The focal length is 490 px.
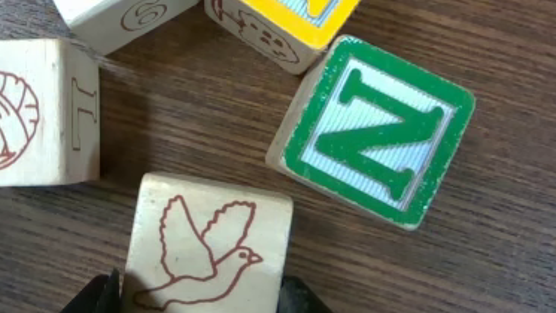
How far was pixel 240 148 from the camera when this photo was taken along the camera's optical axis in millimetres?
124

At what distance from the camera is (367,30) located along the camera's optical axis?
5.04 inches

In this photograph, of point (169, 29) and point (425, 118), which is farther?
point (169, 29)

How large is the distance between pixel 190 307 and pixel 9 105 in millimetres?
54

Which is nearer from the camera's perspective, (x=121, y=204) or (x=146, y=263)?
(x=146, y=263)

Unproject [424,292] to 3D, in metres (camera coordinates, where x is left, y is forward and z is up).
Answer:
(-0.035, 0.130, -0.033)

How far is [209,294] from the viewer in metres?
0.09

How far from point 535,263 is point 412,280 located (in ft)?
0.10

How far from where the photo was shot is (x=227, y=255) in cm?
9.4

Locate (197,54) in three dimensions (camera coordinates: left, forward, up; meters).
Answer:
(0.021, 0.123, 0.027)

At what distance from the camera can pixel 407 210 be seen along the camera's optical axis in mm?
98

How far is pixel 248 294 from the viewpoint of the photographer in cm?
9.5

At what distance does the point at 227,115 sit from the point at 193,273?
4.5 cm

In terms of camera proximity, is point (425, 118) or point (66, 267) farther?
point (66, 267)

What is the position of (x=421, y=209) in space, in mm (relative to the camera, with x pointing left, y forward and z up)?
(-26, 98, -10)

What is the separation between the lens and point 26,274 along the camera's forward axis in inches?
4.67

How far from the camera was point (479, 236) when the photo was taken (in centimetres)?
13.1

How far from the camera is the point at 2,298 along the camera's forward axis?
118 millimetres

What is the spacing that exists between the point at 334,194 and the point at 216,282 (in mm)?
29

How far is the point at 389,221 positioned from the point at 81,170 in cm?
6.5
